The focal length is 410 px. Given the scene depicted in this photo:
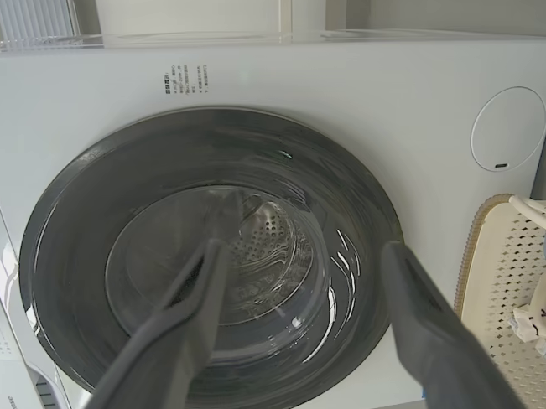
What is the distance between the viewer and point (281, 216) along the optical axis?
531 mm

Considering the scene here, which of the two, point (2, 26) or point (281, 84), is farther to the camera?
point (2, 26)

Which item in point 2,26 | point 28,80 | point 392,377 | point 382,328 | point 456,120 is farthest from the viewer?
point 2,26

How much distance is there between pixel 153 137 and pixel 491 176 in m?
0.42

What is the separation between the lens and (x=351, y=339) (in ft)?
1.86

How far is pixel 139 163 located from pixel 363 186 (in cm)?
24.2

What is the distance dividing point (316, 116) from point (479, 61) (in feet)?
0.65

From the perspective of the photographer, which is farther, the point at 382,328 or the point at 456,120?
the point at 382,328

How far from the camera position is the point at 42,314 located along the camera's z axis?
485 mm

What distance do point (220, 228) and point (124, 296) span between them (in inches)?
5.89

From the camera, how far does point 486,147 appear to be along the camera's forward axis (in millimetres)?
501

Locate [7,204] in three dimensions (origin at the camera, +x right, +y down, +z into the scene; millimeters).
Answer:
(-289, 0, 455)

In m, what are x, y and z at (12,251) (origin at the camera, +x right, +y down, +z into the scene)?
(-0.300, 0.054, 0.483)

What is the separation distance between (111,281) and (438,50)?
1.548 ft

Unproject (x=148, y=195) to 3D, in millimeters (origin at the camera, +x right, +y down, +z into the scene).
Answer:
(-135, -9, 453)

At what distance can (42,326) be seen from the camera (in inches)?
19.31

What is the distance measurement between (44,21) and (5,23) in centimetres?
10.3

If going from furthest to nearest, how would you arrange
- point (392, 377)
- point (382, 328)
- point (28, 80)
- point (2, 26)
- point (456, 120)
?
point (2, 26) > point (392, 377) > point (382, 328) > point (456, 120) > point (28, 80)

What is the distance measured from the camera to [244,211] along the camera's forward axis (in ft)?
1.77

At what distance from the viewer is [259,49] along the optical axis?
41.6cm

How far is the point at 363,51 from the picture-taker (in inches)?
16.88

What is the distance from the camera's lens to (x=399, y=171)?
1.631 ft

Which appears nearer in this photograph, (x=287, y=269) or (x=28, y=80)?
(x=28, y=80)
